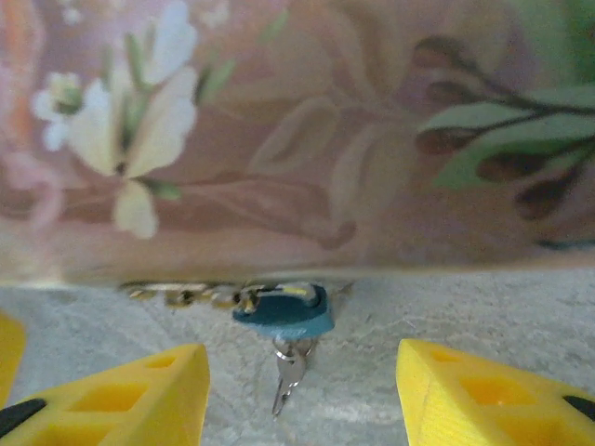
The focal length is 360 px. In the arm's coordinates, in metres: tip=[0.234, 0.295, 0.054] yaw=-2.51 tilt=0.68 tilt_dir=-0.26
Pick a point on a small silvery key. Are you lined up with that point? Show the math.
Small silvery key: pixel (288, 368)
Where the gripper would land, going straight down: (348, 331)
Gap right in the image: about -0.023 m
Gap up in the image: about -0.016 m
Image right, in the arm's axes = (cos(yaw), sin(yaw)) = (cos(-2.51), sin(-2.51)) = (-0.807, -0.590)
Image up, in the arm's axes = (-sin(yaw), cos(yaw)) = (0.590, -0.807)
Move = gap right * image right + gap up * image up = -0.023 * (-0.807, -0.590) + (-0.016) * (0.590, -0.807) = (0.009, 0.026) m
Target = tip + move = (0.234, 0.295) + (0.009, 0.026) = (0.243, 0.321) m
Distance to move = sqrt(0.009^2 + 0.026^2) = 0.028 m
Lined up (within 0.02 m)? 0.028 >= 0.02, so no
